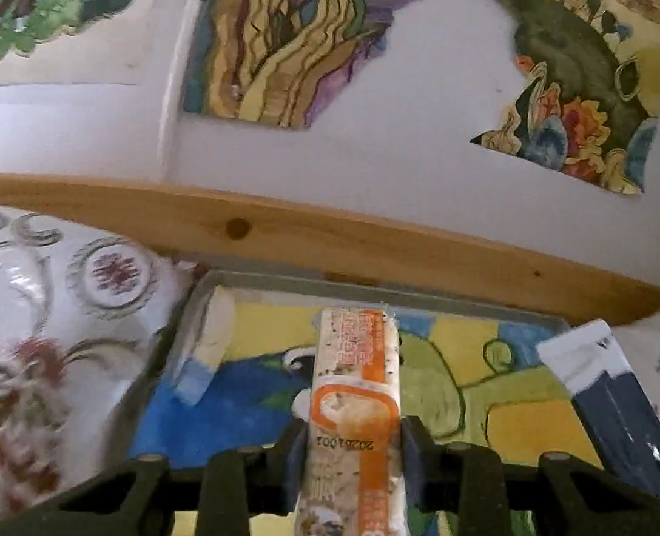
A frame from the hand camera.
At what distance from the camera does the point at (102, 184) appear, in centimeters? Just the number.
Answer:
35.9
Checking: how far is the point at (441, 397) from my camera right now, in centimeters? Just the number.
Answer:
33.6
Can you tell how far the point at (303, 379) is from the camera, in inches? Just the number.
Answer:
13.0
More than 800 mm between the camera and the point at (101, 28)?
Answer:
no
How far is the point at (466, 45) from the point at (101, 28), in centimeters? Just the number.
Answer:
36.7
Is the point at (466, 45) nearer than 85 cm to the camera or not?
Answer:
yes
